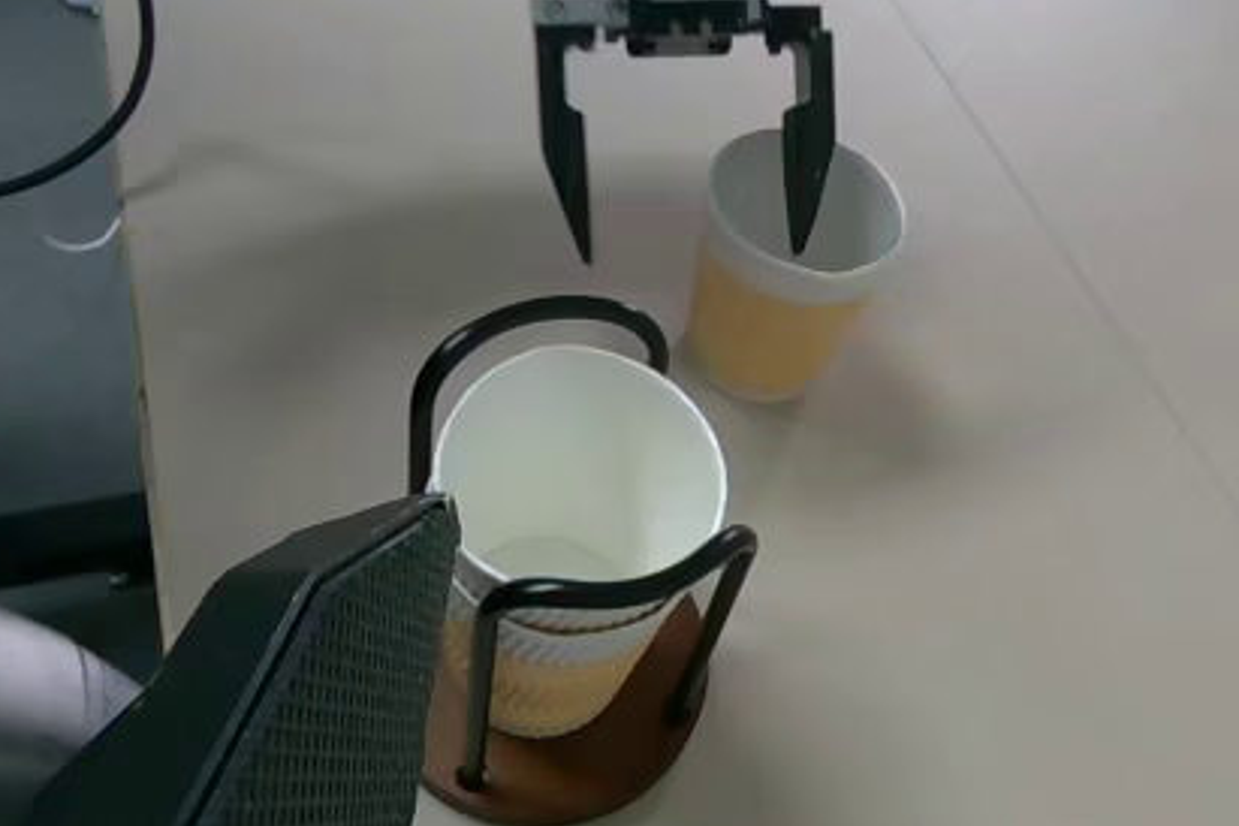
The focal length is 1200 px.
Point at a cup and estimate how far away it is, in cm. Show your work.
Location: (773, 312)
Opposite edges: (703, 250), (873, 293)
Apparent span = sqrt((873 - 703)**2 + (293 - 250)**2) = 175 px
True span ~ 5.9 cm
Depth = focal length * true span / apparent span = 1200 * 5.9 / 175 = 40.5 cm
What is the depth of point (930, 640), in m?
0.406
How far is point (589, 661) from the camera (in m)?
0.293
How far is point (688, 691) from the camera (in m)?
0.350
